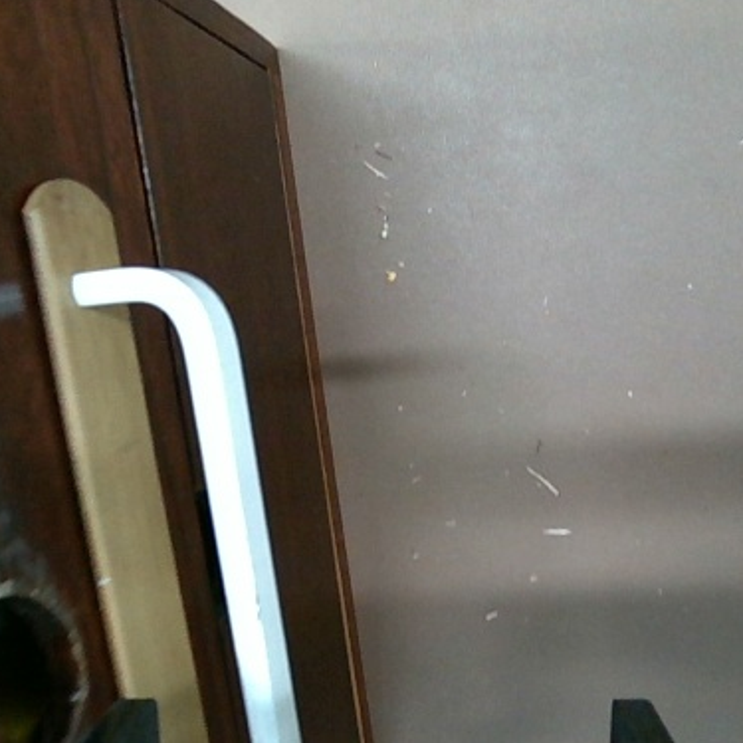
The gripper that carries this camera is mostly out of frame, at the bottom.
How far does the arm still need to advance before the fingertips are even with the handle @ x=181, y=296?

1.1 cm

Aligning with the handle @ x=181, y=296. Lateral correction? Vertical correction?

left 4.5 cm and up 9.3 cm

